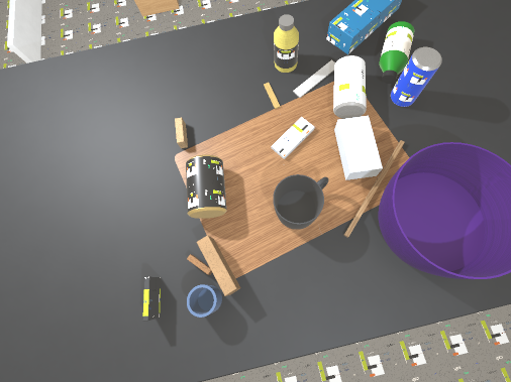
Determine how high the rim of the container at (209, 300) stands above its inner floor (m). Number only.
0.054
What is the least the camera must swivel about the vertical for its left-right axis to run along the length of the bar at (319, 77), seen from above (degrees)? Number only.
41
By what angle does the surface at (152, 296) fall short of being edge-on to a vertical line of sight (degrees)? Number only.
2
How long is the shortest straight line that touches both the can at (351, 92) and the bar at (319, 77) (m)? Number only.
0.013
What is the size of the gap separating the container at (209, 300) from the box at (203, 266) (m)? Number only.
0.018
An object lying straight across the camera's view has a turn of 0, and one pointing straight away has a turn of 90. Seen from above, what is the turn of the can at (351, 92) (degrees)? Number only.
84
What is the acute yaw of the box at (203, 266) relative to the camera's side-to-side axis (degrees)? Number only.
34
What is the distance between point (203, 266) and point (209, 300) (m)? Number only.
0.063
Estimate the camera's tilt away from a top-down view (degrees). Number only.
17
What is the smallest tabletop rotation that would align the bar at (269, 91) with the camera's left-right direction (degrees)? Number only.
69
